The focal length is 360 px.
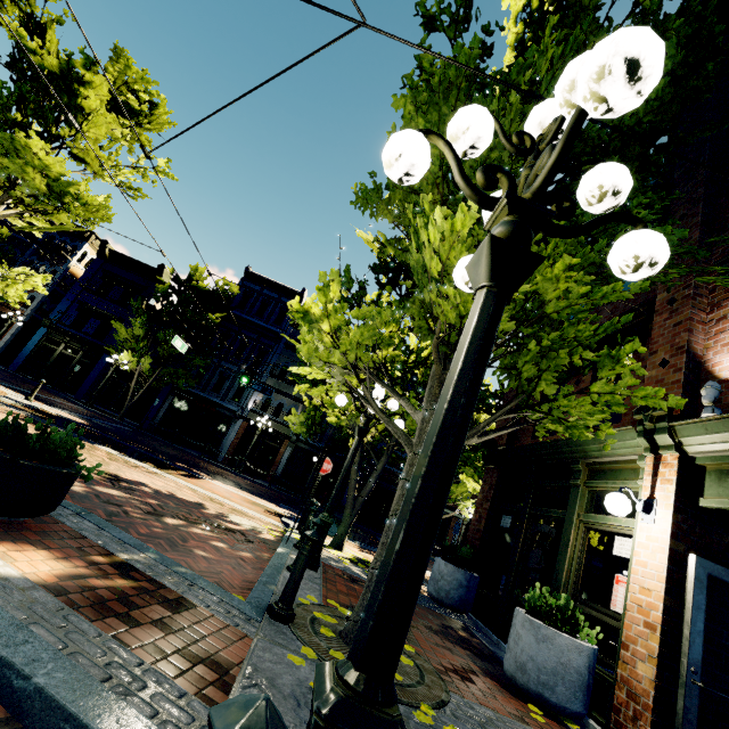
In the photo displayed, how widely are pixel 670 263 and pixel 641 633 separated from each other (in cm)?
491

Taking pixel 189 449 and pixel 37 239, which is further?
pixel 37 239

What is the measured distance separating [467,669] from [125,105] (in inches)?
594

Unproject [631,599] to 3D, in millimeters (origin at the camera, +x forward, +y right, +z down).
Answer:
(4609, 3378, 2974)

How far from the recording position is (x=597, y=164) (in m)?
2.00

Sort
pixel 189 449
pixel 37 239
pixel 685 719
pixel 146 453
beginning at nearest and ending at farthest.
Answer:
1. pixel 685 719
2. pixel 146 453
3. pixel 189 449
4. pixel 37 239

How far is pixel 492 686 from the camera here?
4.56 meters

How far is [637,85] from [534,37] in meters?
7.30

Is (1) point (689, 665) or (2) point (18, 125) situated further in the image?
(2) point (18, 125)

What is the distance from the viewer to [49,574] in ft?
9.20

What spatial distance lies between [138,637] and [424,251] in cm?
390

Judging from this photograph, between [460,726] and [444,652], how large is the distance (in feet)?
6.93

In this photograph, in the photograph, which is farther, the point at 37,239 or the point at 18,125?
the point at 37,239

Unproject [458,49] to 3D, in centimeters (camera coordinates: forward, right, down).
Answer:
(441, 114, -381)

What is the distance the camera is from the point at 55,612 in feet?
7.73

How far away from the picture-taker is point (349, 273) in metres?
10.4

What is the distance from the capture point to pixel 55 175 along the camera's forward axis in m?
9.23

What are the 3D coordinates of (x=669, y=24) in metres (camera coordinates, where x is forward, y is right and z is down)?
(3.76, 3.14, -3.51)

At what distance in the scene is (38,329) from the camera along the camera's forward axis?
2811 centimetres

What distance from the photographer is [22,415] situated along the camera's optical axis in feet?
33.2

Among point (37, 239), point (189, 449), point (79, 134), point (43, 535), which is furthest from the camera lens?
point (37, 239)

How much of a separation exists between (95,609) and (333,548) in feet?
24.3

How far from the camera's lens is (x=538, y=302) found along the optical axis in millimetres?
4414
